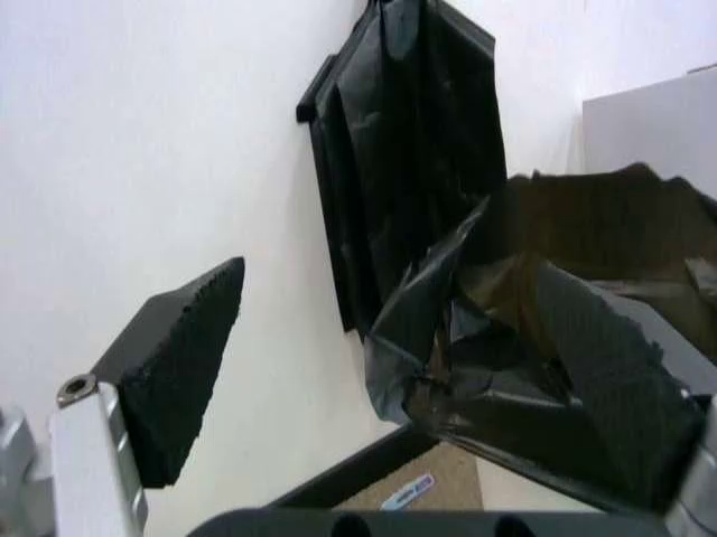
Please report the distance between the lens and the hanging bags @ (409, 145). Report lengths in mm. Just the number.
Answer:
541
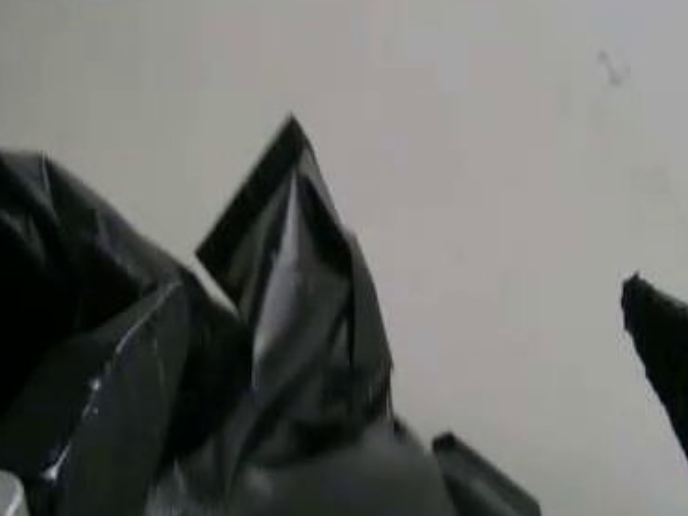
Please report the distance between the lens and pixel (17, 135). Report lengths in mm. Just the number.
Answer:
633
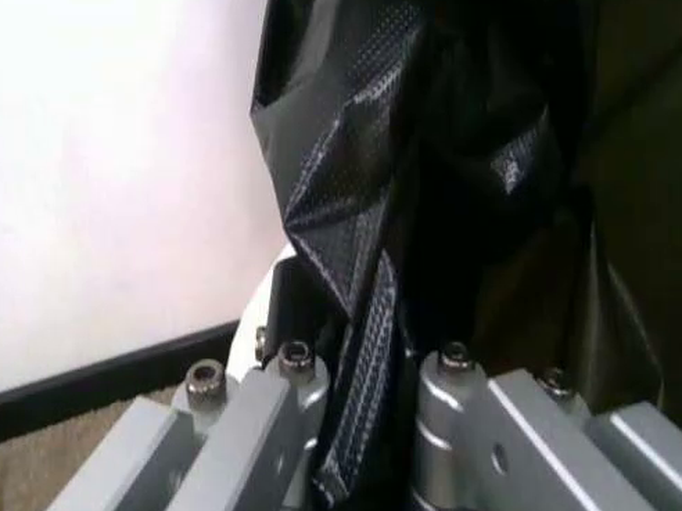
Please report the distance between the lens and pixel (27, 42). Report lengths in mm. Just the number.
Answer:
315
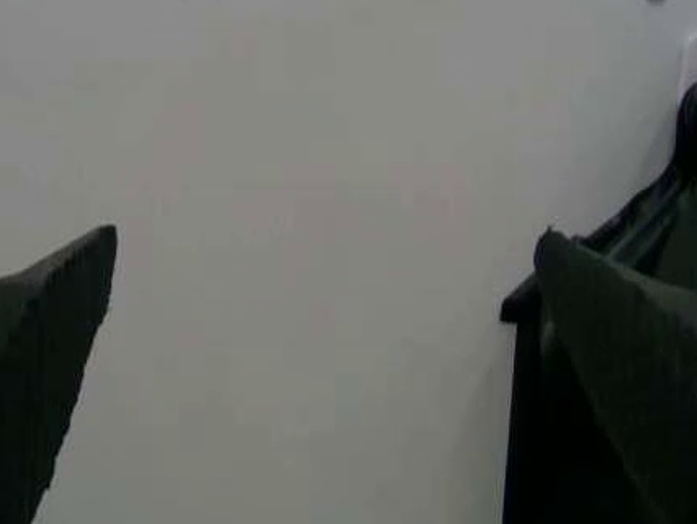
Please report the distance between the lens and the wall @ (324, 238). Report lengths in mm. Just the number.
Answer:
469
